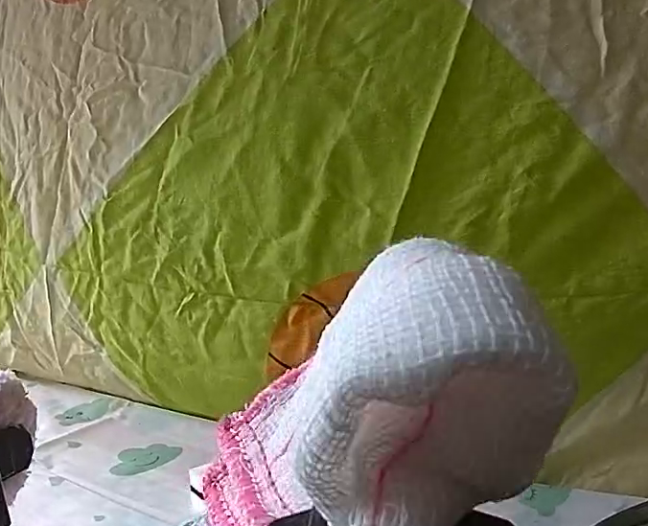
Where along the depth axis is point <89, 204>, counting from the camera?
=> about 49.6 centimetres
Which is at less depth: point <247, 3> or point <646, 29>?
=> point <646, 29>
Please identify which of point <599, 309> and point <153, 415> is nearest the camera.
=> point <599, 309>
how far is point <52, 308> from point <646, 29> in real life
=> about 55.5 centimetres
Tell me how far into the scene point <127, 438> sits, measured from the camera.
=> about 47.6 centimetres
Measure point <153, 415> to point <89, 204>, straight line.
=> about 20.0 centimetres
